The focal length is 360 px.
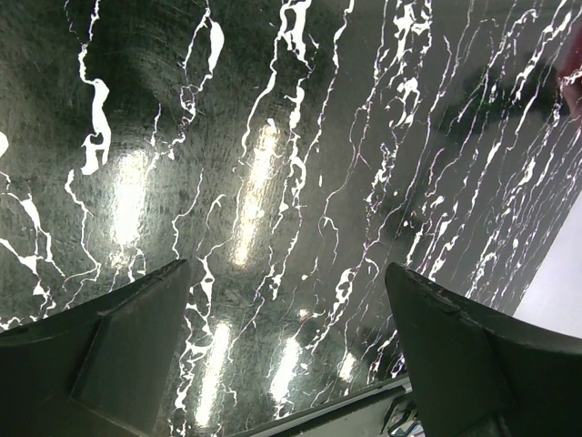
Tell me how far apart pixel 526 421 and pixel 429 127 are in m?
0.325

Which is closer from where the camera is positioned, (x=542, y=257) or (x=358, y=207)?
(x=358, y=207)

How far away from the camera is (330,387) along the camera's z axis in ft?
1.482

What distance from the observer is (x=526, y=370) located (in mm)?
60

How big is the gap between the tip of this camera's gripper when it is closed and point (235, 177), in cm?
12.2

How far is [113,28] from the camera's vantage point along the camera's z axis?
0.588ft

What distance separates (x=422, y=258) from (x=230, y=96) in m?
0.322

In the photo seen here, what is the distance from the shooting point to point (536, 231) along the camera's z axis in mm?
630

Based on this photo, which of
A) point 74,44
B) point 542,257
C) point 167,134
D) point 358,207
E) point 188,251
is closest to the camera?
point 74,44

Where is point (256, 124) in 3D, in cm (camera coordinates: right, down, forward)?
(-2.5, -6.7, 24.5)

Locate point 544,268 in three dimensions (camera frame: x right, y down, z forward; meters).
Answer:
(0.530, 0.097, 0.738)

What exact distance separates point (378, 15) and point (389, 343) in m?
0.402

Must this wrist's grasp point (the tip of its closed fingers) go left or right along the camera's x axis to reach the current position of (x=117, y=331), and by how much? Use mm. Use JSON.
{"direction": "left", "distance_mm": 42}

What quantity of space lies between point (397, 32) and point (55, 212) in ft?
0.896

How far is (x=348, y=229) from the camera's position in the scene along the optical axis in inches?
13.54

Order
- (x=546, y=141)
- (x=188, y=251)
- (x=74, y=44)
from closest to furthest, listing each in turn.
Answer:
(x=74, y=44), (x=188, y=251), (x=546, y=141)

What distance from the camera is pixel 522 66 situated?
393 millimetres

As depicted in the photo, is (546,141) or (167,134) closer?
(167,134)

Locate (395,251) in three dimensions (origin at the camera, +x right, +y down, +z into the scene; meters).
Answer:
(0.117, 0.034, 0.404)

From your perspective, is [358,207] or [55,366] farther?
[358,207]

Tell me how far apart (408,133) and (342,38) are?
4.69 inches

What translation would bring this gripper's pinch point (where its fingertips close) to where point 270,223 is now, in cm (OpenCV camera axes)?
(-1.6, -1.8, 13.9)

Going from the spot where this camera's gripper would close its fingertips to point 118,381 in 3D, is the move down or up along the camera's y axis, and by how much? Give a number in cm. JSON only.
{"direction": "down", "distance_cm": 2.1}

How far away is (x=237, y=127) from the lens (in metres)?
0.239

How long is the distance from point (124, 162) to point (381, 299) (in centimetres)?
33.0

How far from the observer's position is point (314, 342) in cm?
39.0

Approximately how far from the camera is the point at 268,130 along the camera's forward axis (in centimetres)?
25.2
